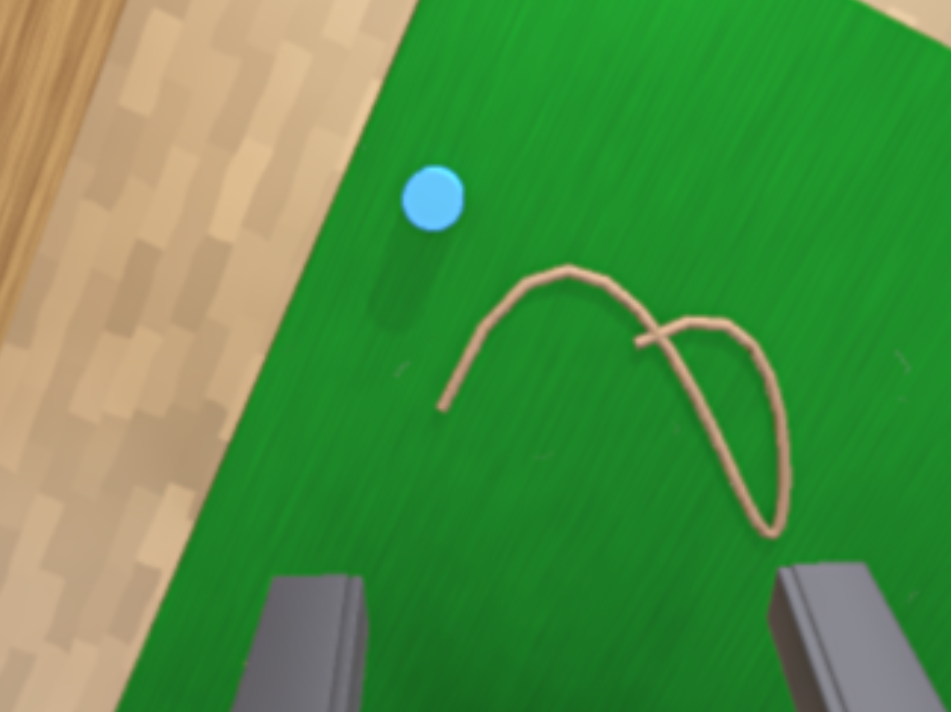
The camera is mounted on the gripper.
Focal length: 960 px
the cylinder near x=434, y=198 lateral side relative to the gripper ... left
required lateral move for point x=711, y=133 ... right
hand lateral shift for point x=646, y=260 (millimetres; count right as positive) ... +65
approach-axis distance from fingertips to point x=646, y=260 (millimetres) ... 291
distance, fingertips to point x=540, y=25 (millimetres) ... 328
